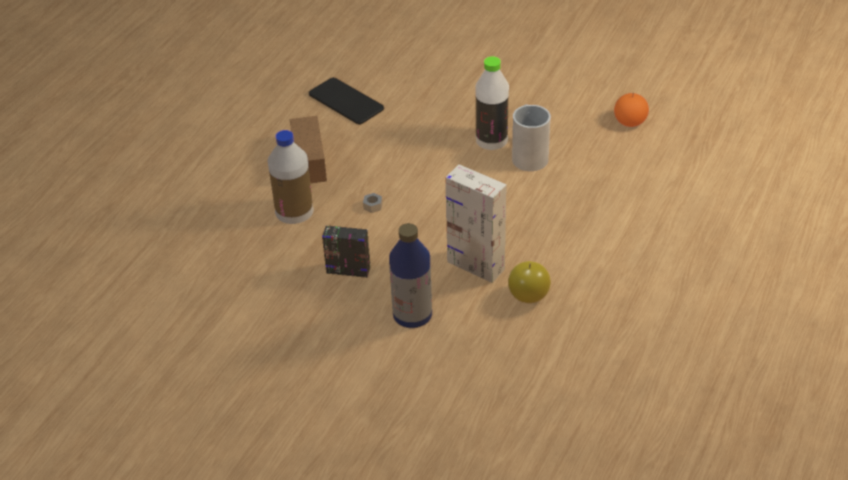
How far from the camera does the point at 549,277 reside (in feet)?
6.843

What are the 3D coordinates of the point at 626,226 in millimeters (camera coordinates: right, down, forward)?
(355, -24, 2237)

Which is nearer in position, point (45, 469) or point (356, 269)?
point (45, 469)

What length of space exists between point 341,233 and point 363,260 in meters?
0.061

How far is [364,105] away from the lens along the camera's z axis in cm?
250.1

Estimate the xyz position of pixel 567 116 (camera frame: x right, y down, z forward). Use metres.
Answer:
(0.278, -0.239, 2.470)

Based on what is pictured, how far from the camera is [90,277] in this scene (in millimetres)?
2183

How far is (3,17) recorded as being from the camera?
9.134 ft

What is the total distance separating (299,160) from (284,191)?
6.5 centimetres

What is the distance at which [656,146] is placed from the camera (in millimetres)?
2395

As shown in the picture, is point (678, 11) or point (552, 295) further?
point (678, 11)

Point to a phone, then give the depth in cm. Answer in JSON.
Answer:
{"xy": [346, 100], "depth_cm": 251.5}

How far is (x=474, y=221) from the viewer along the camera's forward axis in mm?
2075

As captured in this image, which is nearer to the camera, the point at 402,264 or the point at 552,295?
the point at 402,264

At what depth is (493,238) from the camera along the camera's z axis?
207.6cm

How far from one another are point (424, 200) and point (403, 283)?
0.330 meters

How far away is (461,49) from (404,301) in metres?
0.792

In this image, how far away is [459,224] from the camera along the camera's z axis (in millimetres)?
2103
